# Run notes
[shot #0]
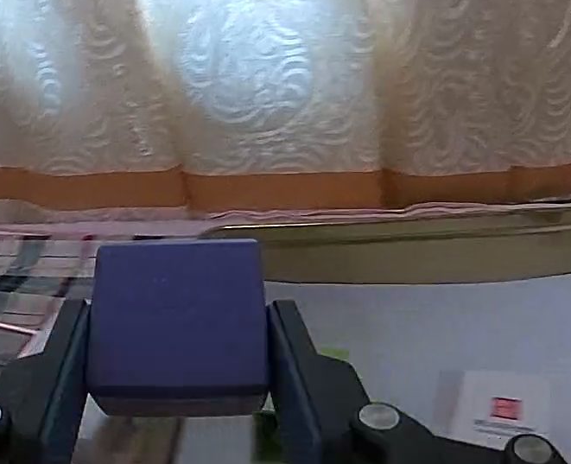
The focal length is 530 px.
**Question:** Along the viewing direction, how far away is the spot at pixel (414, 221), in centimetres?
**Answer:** 28.6 cm

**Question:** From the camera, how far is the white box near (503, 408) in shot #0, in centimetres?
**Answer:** 18.9 cm

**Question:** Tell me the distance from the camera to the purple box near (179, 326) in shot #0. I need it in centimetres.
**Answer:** 11.1 cm

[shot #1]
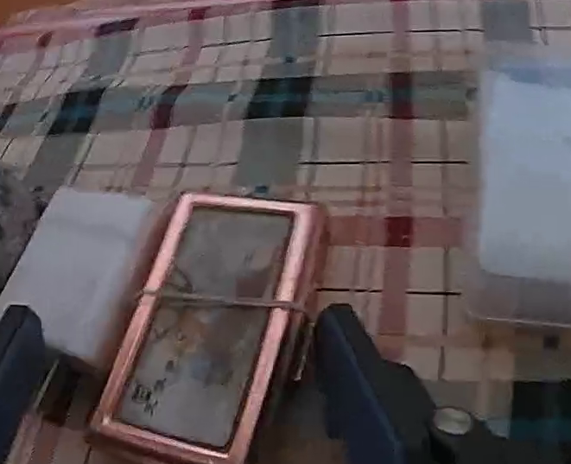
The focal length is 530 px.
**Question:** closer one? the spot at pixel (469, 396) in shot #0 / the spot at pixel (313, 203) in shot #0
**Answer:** the spot at pixel (469, 396) in shot #0

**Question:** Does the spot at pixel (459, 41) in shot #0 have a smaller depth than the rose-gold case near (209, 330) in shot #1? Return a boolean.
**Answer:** false

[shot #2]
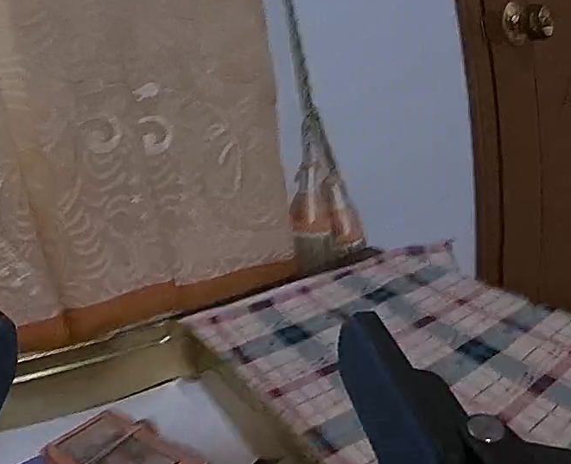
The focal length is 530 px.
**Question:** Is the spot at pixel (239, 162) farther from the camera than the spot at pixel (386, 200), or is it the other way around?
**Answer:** the spot at pixel (386, 200)

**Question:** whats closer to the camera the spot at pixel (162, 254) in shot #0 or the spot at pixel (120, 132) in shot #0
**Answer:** the spot at pixel (162, 254) in shot #0

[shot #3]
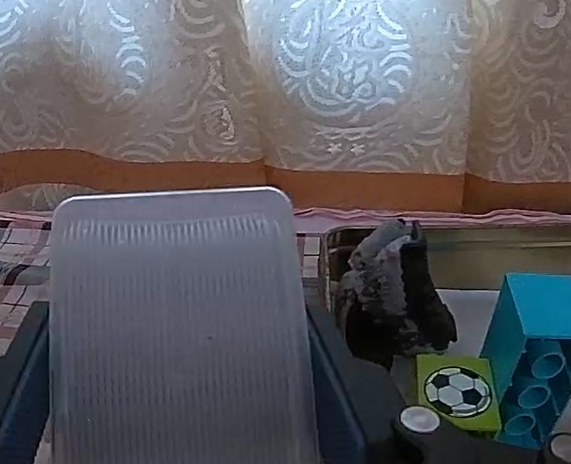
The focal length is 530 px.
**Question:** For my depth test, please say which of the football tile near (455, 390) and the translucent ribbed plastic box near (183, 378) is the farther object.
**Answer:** the football tile

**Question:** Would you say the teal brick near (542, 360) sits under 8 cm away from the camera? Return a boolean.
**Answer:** false

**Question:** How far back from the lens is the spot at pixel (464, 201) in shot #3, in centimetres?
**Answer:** 39.3 cm

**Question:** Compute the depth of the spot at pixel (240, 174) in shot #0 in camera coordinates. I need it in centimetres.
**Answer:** 38.4 cm

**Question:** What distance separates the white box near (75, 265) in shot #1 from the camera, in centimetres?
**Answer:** 13.0 cm

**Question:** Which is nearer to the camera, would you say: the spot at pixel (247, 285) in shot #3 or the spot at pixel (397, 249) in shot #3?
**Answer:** the spot at pixel (247, 285) in shot #3

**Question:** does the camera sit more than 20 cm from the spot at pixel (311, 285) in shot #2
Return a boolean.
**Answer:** true

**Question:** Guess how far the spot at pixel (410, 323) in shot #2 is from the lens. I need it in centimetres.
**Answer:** 37.9 cm

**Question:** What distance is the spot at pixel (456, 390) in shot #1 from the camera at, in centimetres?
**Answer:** 12.0 cm

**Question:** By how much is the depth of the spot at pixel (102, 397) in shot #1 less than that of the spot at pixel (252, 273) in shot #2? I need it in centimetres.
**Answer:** 35.9 cm

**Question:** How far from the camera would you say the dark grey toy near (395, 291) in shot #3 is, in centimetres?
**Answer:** 21.6 cm

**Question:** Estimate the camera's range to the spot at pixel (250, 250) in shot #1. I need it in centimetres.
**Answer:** 12.9 cm

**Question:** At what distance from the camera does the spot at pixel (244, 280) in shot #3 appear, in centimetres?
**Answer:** 10.9 cm

